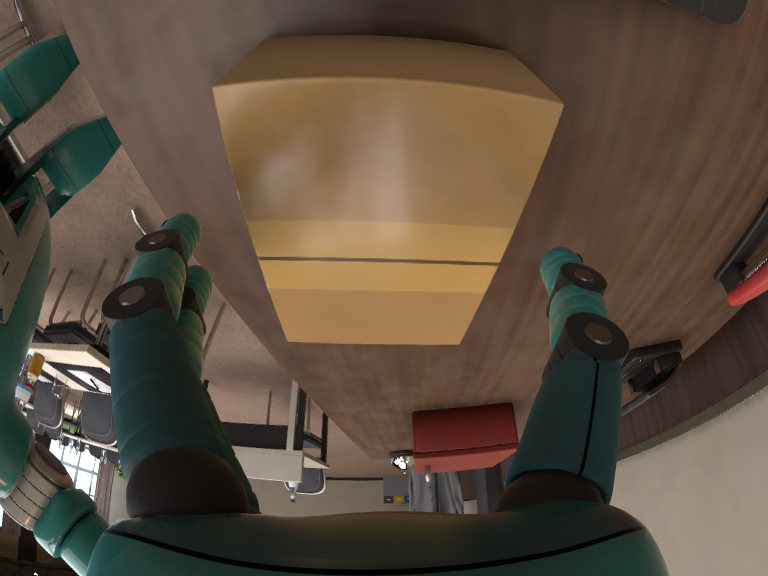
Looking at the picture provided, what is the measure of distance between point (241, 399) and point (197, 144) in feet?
12.225

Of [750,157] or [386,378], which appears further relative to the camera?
[386,378]

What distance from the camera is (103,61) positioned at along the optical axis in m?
0.109

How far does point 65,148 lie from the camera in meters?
0.390

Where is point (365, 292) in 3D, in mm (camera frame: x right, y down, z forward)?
(-9, 2, 170)

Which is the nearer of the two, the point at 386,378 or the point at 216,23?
the point at 216,23

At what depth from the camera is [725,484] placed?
318 mm

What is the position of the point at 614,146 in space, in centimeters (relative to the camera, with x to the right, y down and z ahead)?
(13.4, -8.2, 16.0)

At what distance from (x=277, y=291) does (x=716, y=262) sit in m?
0.402

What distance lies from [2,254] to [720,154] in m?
0.654

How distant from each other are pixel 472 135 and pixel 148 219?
1682mm

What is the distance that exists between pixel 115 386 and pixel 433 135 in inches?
4.18

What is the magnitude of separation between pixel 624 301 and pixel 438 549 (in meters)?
0.355

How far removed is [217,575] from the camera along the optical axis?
0.075 feet

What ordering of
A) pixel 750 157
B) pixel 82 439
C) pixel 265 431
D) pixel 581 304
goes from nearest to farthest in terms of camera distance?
pixel 581 304 → pixel 750 157 → pixel 265 431 → pixel 82 439

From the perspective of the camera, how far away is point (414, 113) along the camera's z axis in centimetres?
9.6

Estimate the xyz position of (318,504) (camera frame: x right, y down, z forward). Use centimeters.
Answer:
(-213.5, 705.5, 971.4)

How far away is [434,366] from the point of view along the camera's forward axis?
0.393 metres

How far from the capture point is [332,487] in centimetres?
1004.0

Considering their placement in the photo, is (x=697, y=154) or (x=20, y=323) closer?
(x=697, y=154)

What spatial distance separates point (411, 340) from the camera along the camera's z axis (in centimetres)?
21.1

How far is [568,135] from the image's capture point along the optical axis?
15.8 centimetres

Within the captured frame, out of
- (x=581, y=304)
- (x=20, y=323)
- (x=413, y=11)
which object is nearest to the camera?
(x=581, y=304)
